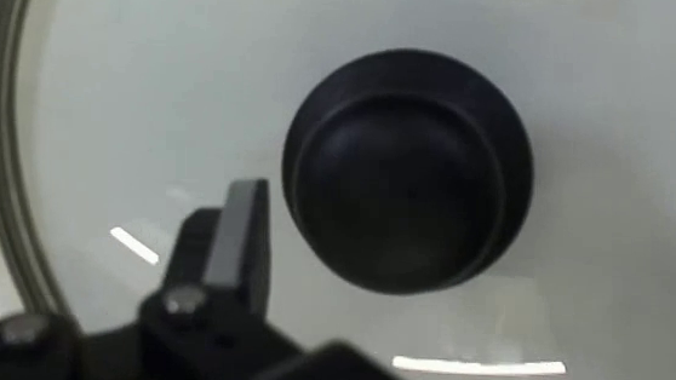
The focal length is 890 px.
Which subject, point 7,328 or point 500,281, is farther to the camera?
point 500,281

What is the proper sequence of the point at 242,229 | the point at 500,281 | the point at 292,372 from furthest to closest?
the point at 500,281
the point at 242,229
the point at 292,372

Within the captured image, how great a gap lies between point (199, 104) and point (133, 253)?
0.05m

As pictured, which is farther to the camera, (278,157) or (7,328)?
(278,157)

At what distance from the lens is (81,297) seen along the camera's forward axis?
28.2 cm

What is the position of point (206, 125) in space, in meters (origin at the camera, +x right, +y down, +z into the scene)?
(-0.039, -0.019, 0.262)

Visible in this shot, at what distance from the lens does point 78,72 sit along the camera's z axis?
263 millimetres

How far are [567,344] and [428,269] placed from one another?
3.21 inches

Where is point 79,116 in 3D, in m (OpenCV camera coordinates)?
(-0.078, -0.022, 0.267)

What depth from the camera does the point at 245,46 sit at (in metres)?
0.25

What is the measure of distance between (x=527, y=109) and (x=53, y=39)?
140 millimetres

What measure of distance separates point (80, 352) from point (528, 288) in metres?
0.17

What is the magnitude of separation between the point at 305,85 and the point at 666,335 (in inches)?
4.89

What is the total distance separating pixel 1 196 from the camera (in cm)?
27.1

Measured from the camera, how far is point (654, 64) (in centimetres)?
23.4

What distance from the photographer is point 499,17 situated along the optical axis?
23.9 cm

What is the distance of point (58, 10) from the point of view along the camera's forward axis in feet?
0.85

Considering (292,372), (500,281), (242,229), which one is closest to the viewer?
(292,372)

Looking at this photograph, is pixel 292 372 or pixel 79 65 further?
pixel 79 65

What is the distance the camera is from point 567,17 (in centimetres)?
23.5

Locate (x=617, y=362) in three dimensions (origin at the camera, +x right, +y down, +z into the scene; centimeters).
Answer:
(8.0, 4.9, 25.9)

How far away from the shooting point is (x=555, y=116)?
243 millimetres

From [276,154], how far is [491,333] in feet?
0.27
